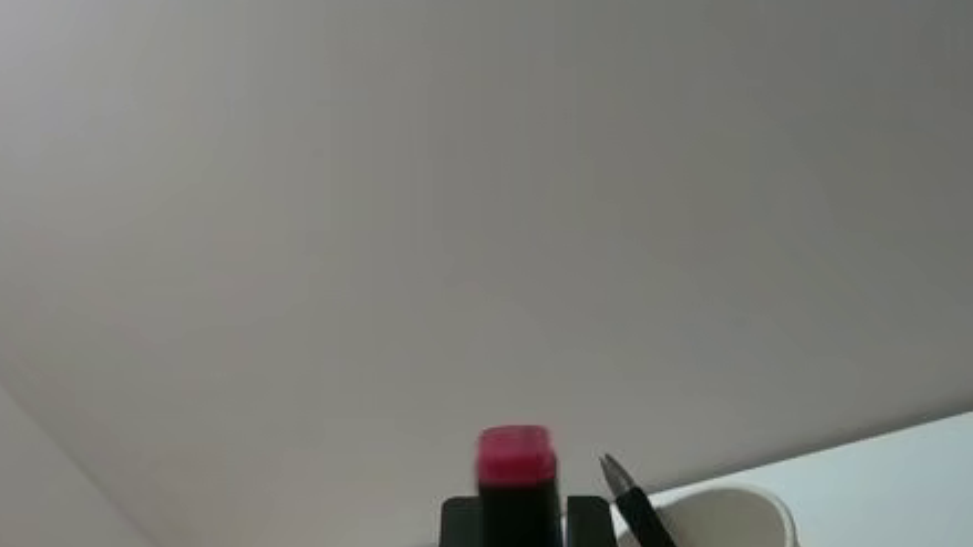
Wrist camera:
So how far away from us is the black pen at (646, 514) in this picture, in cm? It's about 31.4 cm away.
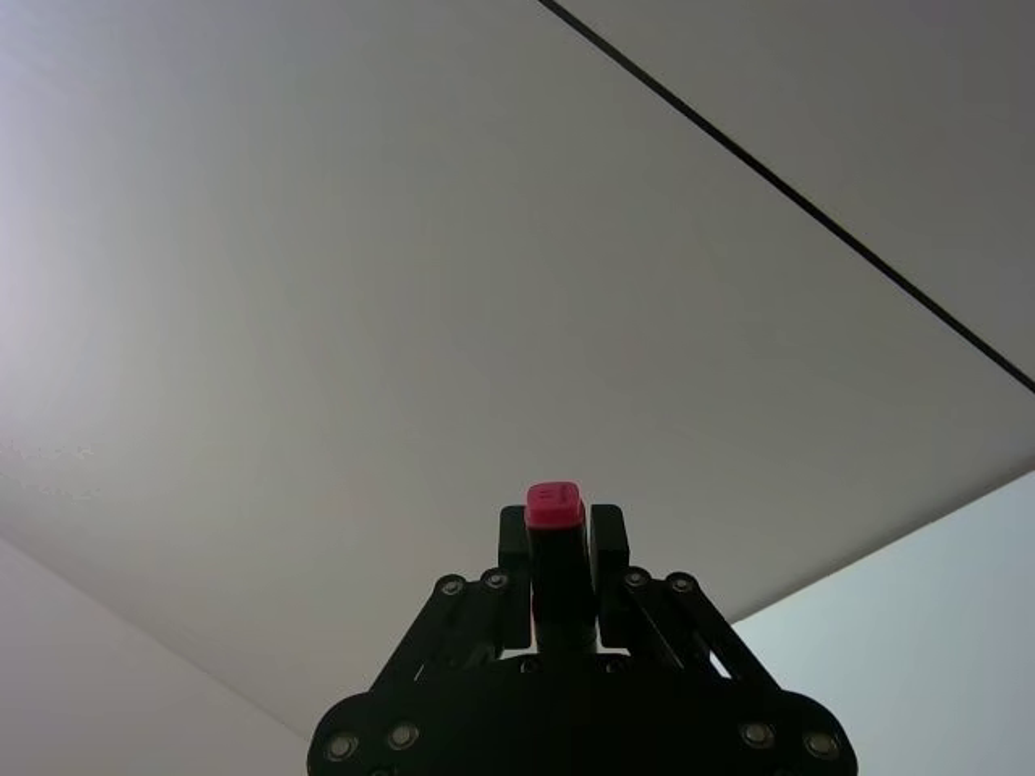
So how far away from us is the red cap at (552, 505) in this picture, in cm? It's about 14.9 cm away.
